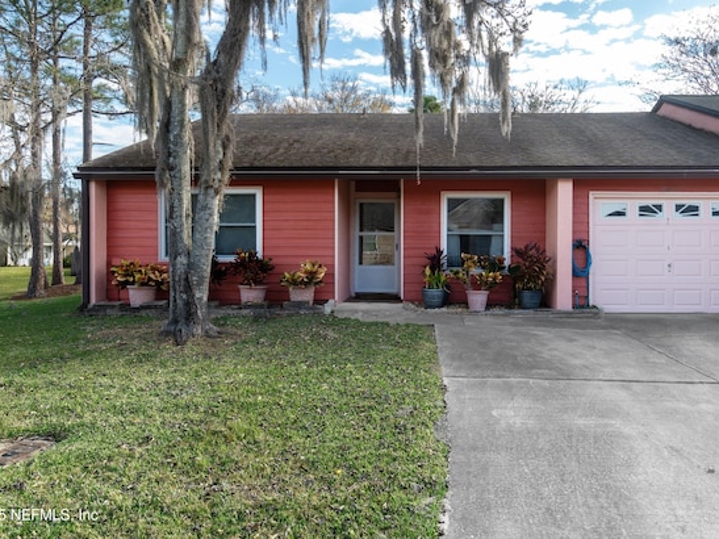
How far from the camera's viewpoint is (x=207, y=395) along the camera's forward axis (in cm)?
416

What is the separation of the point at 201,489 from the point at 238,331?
4257 millimetres

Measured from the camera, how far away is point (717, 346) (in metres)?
5.87

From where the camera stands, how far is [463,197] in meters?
9.14

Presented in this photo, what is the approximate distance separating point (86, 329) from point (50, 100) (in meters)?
8.32

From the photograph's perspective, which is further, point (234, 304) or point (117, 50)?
point (117, 50)

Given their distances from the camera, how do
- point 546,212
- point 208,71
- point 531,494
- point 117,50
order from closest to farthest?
1. point 531,494
2. point 208,71
3. point 546,212
4. point 117,50

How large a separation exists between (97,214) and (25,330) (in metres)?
2.42

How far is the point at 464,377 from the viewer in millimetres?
4666

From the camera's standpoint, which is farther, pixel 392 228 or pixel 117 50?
pixel 117 50

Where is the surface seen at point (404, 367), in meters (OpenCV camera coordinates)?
(0.45, 0.99, 4.92)

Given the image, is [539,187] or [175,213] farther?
[539,187]

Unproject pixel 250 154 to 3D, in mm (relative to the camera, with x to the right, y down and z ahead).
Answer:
(-2049, -2171, 9336)

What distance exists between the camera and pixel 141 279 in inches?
339

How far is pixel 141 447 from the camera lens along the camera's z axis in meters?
3.15

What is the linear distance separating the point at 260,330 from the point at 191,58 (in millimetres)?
3592

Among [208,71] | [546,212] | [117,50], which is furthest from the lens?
[117,50]

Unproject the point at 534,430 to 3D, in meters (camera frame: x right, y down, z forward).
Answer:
(1.24, 1.14, 3.42)

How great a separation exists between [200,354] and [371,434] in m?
2.99

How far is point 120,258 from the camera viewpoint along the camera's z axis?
363 inches

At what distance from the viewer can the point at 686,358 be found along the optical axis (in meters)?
5.35

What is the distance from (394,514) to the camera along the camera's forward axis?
7.81 ft

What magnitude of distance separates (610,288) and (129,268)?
8.56 meters
